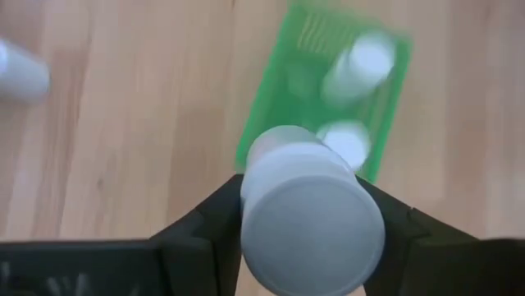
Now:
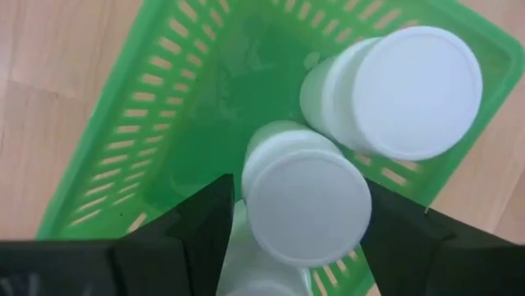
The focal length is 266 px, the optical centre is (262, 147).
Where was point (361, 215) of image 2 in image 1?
moved
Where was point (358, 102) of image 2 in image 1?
[355, 61]
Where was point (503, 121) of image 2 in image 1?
[421, 84]
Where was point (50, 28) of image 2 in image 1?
[188, 76]
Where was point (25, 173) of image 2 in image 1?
[176, 155]
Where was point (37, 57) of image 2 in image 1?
[181, 91]
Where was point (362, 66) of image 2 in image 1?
[353, 49]
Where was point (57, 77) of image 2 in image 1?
[193, 99]
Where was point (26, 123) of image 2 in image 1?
[176, 127]
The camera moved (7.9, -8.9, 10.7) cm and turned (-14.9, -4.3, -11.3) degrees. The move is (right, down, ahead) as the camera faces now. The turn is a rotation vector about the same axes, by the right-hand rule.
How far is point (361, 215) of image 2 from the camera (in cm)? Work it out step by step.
Match in image 1: it moved, so can't triangulate
Estimated depth ≈ 7.5 cm
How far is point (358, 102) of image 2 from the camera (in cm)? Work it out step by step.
Match in image 1: (355, 61)
Lens distortion: small
Corrected for the turn = (355, 61) rotated by (14.9, 4.3, 11.3) degrees = (416, -2)
Shift in y = -2 − 102 = -104 px
Pixels from centre = -2 − 147 = -149 px
Depth = (focal length × move down − pixels from centre × move ahead) ÷ shift = (266 × (-8.9) − (-149) × 10.7) ÷ (-104) = (-2367.4 − (-1594.3)) ÷ (-104) = -773.1 ÷ (-104) = 7.4 cm
